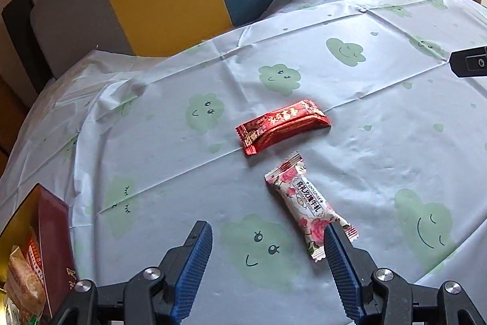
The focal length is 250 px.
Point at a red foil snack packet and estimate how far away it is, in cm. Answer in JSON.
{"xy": [283, 126], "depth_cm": 20.7}
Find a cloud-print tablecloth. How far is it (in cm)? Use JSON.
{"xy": [389, 142], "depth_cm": 19.3}
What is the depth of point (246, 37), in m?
0.335
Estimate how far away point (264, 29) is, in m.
0.342
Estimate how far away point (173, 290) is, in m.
0.068
